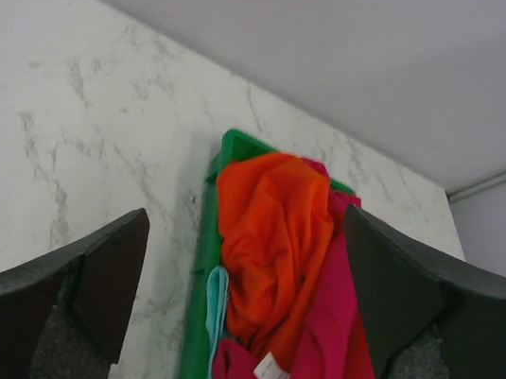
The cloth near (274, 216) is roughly 0.100m across.
